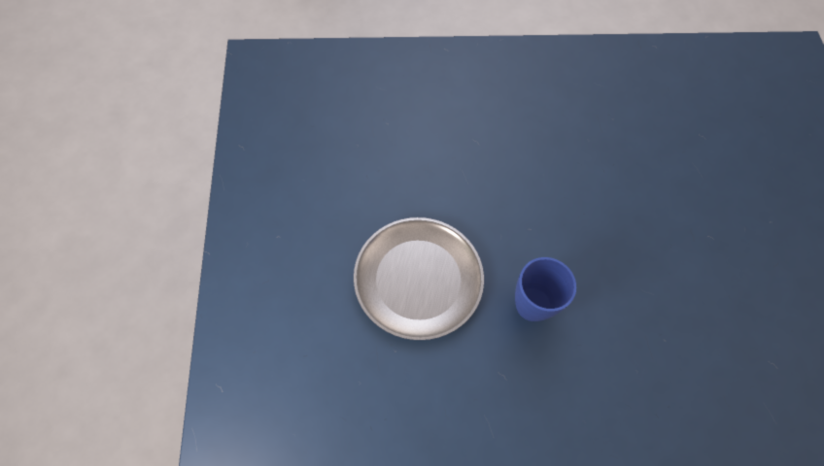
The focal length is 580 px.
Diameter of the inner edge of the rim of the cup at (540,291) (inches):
2.7 inches
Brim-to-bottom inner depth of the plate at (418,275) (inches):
0.5 inches
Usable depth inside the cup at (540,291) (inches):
3.2 inches
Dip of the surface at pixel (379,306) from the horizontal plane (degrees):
16°
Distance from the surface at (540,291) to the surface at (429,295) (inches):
6.3 inches
